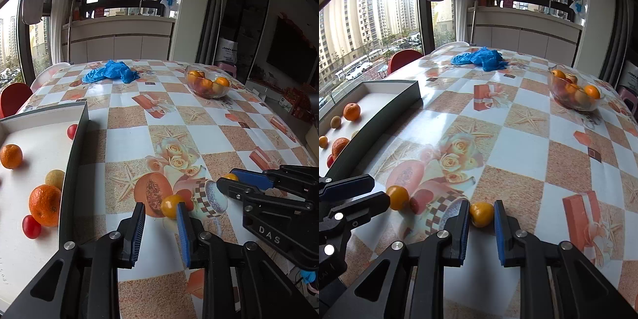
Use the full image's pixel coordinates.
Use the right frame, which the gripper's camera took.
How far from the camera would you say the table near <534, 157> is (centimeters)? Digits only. 16.0
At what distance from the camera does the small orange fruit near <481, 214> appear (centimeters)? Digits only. 10.7
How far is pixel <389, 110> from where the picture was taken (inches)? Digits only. 7.2
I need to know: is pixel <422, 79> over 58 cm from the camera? no
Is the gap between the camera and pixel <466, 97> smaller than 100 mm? no
